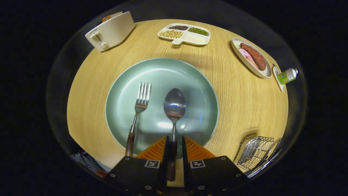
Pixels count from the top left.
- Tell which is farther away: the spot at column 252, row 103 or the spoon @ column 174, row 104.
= spot at column 252, row 103
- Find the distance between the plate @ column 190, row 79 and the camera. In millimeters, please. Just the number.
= 167
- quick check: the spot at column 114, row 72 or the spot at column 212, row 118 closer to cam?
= spot at column 212, row 118
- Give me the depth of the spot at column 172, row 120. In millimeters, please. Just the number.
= 152
